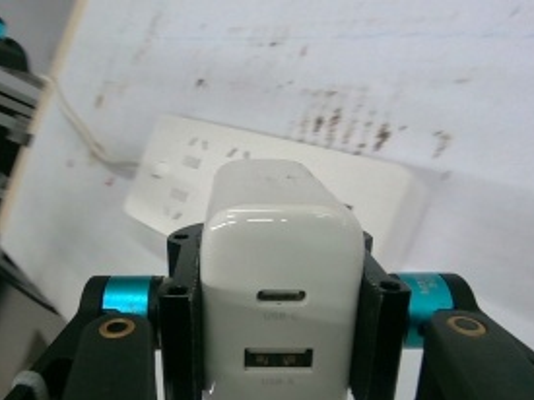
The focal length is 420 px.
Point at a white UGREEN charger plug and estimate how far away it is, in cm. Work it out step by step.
Pixel: (282, 241)
Edges: (204, 298), (356, 298)
Span in pixels = 356 − 204 = 152 px
Actual span ≈ 3.0 cm
Distance = focal length × actual span / span in pixels = 420 × 3.0 / 152 = 8.3 cm
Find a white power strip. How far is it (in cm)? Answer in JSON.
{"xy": [191, 146], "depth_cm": 30.5}
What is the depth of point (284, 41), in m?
0.306
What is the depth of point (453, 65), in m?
0.222
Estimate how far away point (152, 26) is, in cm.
43.5
